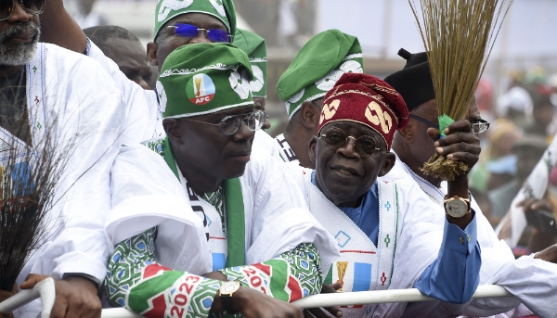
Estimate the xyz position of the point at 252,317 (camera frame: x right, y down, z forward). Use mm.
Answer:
(-87, 539, 6402)

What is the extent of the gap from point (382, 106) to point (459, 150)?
0.94 meters

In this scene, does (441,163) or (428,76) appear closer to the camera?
(441,163)

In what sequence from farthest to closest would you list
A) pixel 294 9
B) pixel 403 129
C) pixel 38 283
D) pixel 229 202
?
pixel 294 9, pixel 403 129, pixel 229 202, pixel 38 283

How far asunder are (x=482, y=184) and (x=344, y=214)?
13.3 m

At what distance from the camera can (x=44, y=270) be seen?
6.78m

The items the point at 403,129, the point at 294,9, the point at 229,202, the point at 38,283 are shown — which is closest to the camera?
the point at 38,283

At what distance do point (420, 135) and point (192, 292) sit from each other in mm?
3119

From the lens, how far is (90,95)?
7770mm

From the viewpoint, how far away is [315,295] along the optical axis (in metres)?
6.94

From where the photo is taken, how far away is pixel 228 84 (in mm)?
7254

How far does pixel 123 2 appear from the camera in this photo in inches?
976

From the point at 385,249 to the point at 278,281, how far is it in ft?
4.27

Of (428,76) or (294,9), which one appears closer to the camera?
(428,76)

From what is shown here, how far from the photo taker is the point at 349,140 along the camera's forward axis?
7.90 meters

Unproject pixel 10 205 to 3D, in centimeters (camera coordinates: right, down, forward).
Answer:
(-91, 16, 642)

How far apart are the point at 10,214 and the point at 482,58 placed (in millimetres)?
2083

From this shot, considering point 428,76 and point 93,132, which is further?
point 428,76

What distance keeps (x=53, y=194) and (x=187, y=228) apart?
500 mm

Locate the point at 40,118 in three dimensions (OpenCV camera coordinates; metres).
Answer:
(-0.94, -0.16, 7.45)

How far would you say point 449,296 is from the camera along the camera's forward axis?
7457mm

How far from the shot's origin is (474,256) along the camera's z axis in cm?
753

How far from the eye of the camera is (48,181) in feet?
21.5
